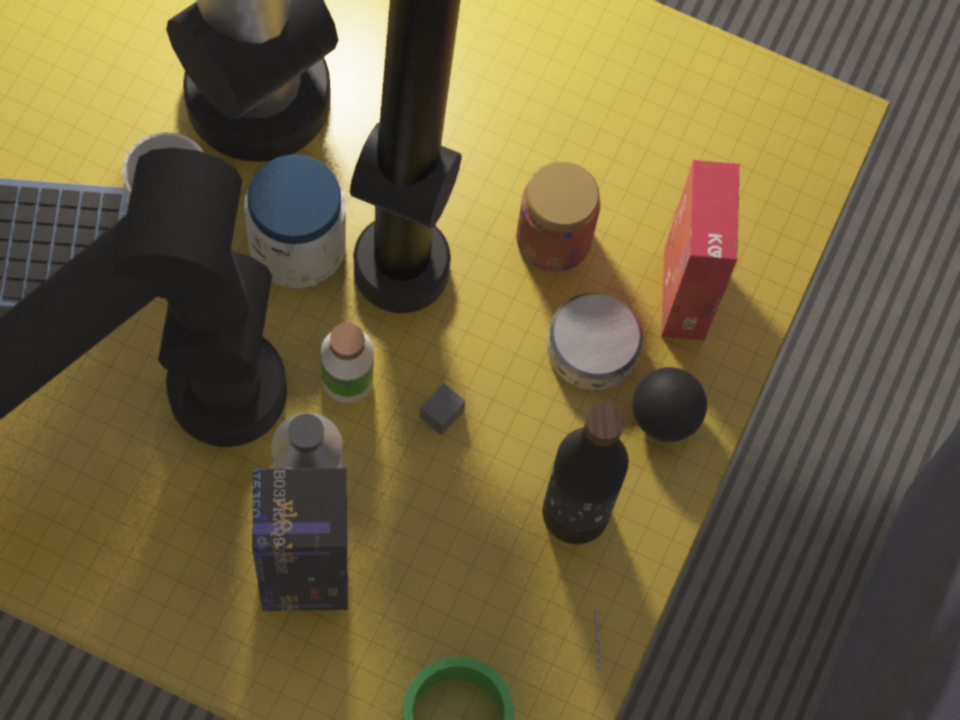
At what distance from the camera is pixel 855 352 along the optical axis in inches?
111.79

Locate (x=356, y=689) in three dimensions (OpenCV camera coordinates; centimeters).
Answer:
(-10.5, 28.0, 172.3)

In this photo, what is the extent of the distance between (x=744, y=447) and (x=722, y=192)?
3.602ft

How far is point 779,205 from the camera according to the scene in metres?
1.92

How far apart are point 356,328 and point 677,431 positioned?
0.29 m

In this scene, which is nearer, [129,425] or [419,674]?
[419,674]

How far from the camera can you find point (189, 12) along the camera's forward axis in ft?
5.84

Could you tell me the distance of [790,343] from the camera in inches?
111.78

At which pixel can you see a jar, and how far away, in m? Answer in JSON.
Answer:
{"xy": [296, 220], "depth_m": 1.770}

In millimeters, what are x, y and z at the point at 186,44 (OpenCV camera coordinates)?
(-260, -280, 1797)

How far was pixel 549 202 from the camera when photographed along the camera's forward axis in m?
1.80

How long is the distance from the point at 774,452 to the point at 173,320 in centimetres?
132.9

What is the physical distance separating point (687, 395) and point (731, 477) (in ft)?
3.31

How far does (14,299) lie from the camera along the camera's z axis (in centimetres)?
182.5

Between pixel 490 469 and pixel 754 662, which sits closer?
pixel 490 469

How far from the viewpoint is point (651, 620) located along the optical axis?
1.76 meters

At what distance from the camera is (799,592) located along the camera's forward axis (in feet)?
8.87

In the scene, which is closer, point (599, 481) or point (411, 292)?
point (599, 481)
